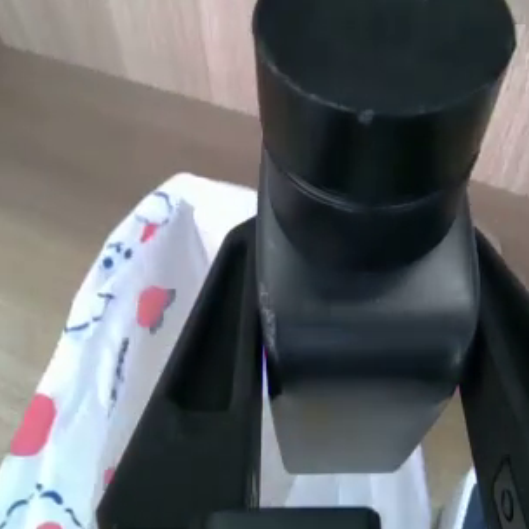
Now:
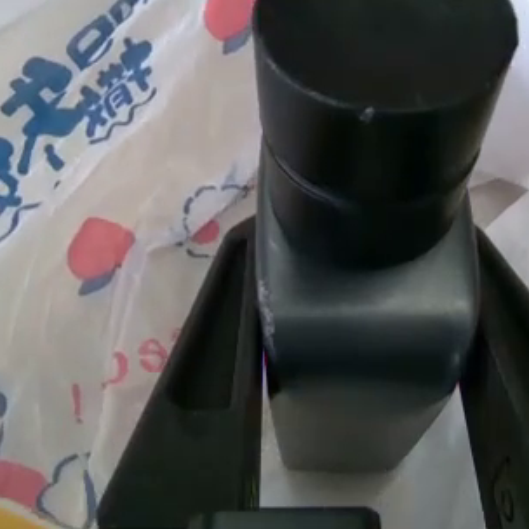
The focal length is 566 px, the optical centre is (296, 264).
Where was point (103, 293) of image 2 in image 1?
hidden
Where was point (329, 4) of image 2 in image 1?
on the gripper
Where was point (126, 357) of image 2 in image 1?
out of view
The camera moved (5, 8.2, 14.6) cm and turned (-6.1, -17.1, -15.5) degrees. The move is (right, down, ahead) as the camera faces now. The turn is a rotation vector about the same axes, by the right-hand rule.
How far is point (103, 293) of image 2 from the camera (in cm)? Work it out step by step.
Match in image 1: hidden, so can't triangulate
Depth by eye ≈ 21.0 cm
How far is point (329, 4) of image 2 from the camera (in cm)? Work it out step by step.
Match in image 1: it moves with the camera, so can't triangulate
Depth by eye ≈ 6.6 cm
